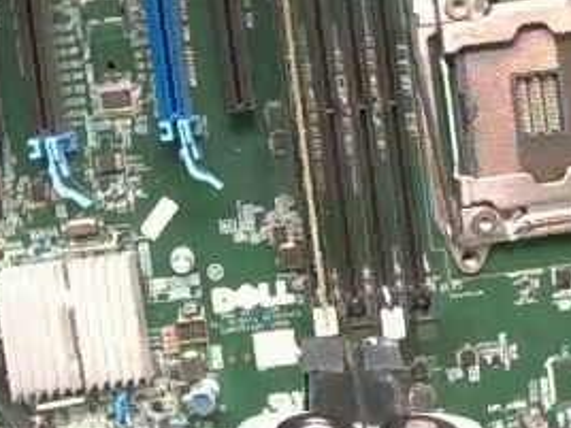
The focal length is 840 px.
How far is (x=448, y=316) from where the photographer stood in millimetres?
281

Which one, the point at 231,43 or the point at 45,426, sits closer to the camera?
the point at 231,43

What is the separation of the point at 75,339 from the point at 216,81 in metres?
0.093

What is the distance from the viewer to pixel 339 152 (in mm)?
268

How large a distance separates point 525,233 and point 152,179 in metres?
0.121

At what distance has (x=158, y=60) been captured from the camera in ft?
0.852

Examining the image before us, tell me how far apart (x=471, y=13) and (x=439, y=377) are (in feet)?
0.393

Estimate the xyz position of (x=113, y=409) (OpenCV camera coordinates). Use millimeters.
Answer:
(-56, 63, 286)

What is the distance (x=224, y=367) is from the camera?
284mm

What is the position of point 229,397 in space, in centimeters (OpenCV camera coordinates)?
(-1.8, 5.9, 28.5)

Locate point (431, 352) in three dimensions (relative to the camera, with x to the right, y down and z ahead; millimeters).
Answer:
(48, 45, 282)

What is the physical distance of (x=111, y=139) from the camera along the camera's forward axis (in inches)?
10.74

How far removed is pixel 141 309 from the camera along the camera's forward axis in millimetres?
278

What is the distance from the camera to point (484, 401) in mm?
285

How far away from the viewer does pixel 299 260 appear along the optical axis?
0.276 metres

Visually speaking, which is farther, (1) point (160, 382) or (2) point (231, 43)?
(1) point (160, 382)

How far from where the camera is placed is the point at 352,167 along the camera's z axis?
0.883 feet

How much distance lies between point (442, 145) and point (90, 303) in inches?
4.84

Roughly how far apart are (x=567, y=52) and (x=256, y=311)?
0.131 metres

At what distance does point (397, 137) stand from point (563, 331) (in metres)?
0.085
